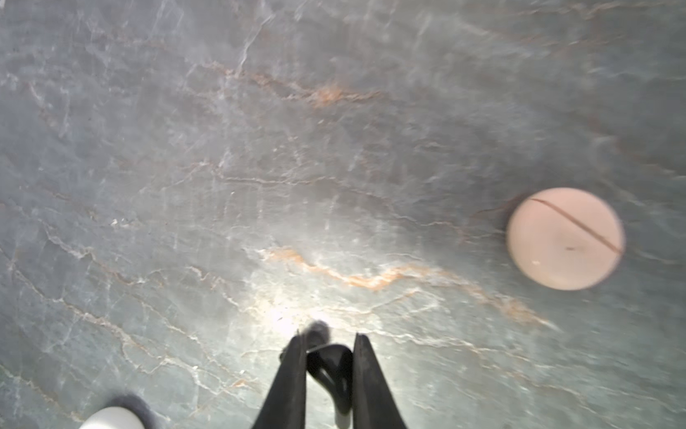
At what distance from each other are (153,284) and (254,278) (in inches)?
2.96

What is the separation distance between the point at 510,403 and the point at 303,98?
21.3 cm

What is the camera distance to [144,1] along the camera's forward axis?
177mm

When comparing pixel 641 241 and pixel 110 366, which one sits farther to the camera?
pixel 110 366

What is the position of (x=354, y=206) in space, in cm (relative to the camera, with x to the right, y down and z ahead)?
(0.7, -0.6, 17.6)

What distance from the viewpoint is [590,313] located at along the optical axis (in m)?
0.171

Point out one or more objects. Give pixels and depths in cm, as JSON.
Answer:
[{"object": "worktop", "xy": [227, 148], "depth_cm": 18.0}, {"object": "black earbud", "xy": [329, 369], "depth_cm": 9.7}]

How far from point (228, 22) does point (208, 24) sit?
0.015m

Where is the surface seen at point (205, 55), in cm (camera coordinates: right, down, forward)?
(-9.3, -10.1, 17.7)

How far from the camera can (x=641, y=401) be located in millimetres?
172

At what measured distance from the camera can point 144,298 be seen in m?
0.193

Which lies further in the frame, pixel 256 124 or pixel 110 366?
pixel 110 366

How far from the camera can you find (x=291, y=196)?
179mm

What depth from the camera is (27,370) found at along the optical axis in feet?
0.679

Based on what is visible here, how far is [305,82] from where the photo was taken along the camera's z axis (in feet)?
0.566

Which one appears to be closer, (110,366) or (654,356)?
(654,356)

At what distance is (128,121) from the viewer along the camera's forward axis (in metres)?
0.185

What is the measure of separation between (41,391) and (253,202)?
215 mm
